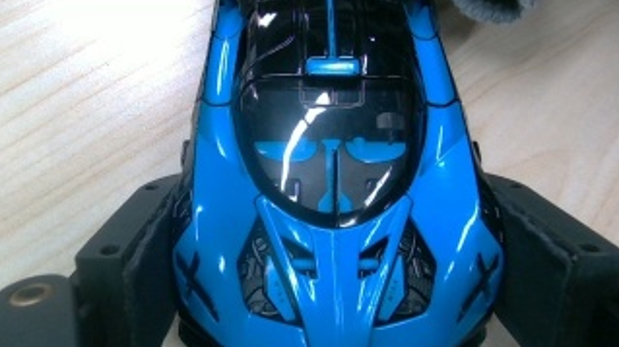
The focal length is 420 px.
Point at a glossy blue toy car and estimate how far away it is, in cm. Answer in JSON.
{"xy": [340, 258], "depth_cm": 7.8}
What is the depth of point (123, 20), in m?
0.150
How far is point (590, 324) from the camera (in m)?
0.064
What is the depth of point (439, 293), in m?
0.081
